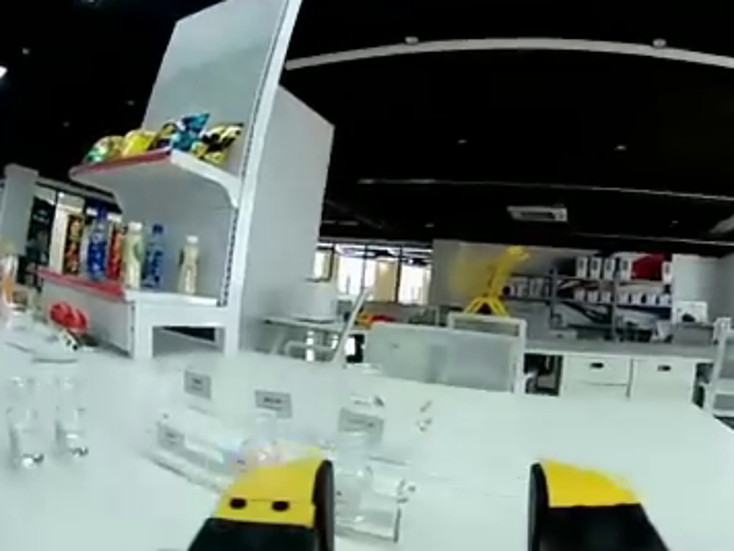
**Question:** What is the distance between the camera and the point at (351,545)?
A. 3.54 metres B. 0.75 metres C. 0.34 metres D. 1.63 metres
**Answer:** C.

**Question:** How much distance separates the camera from the point at (565,362)?
A. 0.53 metres B. 2.19 metres C. 0.85 metres D. 1.37 metres
**Answer:** B.

**Question:** Distance of the point at (504,428) from the lens?
A. 1.63 metres B. 0.75 metres
**Answer:** B.

**Question:** Under 0.3 metres from the camera, the point at (588,432)?
A. No B. Yes
**Answer:** A.

**Question:** In this picture, how far from the camera is the point at (720,337)?
A. 1.77 metres B. 4.92 metres C. 2.95 metres D. 1.06 metres
**Answer:** A.

**Question:** Depth estimate for the point at (155,289), please.
A. 0.73 metres B. 1.34 metres
**Answer:** B.

**Question:** Estimate depth: the point at (275,285).
A. 7.28 metres B. 3.41 metres
**Answer:** B.

